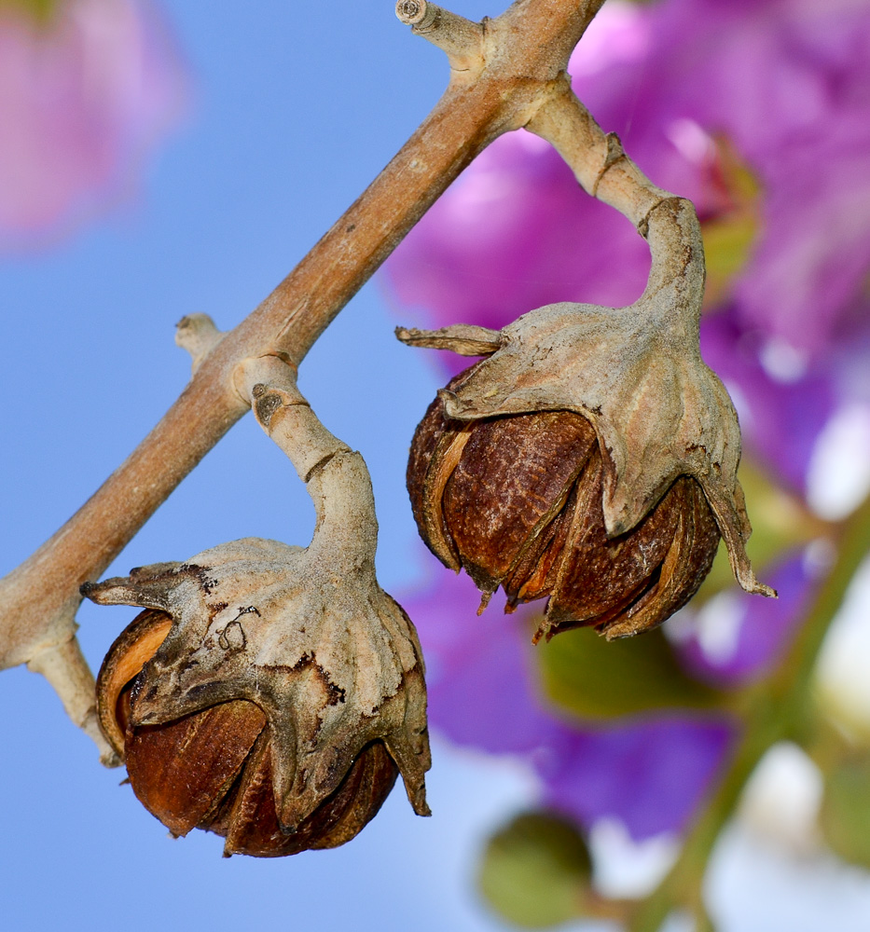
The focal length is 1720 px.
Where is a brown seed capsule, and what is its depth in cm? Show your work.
Pixel: (590, 451)
Edges: (538, 634), (676, 198)
Apparent size = √((676 - 538)² + (634 - 198)²) = 457 px
Actual size ≈ 2.8 cm
Distance from the camera = focal length · actual size / apparent size = 1720 · 2.8 / 457 = 10.5 cm
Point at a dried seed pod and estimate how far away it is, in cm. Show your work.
Pixel: (272, 666)
Edges: (246, 853), (291, 372)
Apparent size = √((291 - 246)² + (853 - 372)²) = 483 px
Actual size ≈ 3.0 cm
Distance from the camera = focal length · actual size / apparent size = 1720 · 3.0 / 483 = 10.7 cm
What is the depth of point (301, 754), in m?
0.103
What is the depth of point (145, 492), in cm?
11.1
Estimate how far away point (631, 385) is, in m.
0.104
